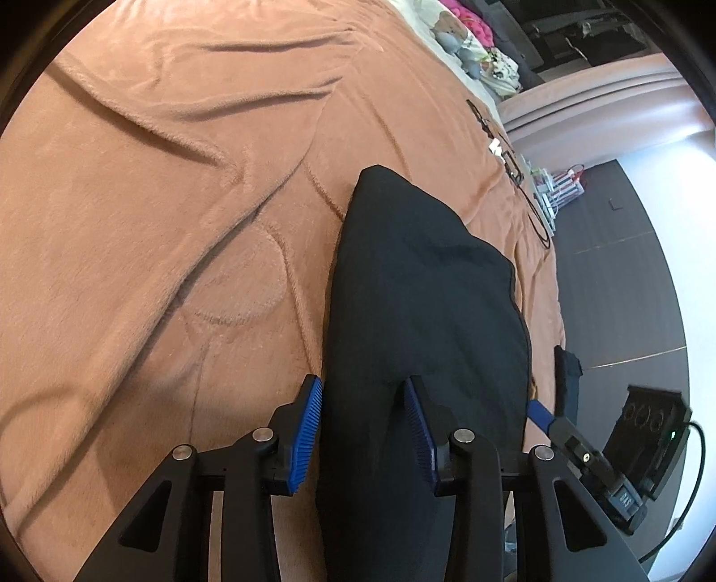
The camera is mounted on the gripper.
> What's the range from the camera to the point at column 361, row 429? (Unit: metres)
0.109 metres
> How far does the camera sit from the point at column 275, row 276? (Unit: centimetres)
12.7 centimetres
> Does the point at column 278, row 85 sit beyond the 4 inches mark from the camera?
Yep
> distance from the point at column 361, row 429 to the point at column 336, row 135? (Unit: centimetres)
19.2 centimetres
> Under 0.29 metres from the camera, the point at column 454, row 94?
Nope
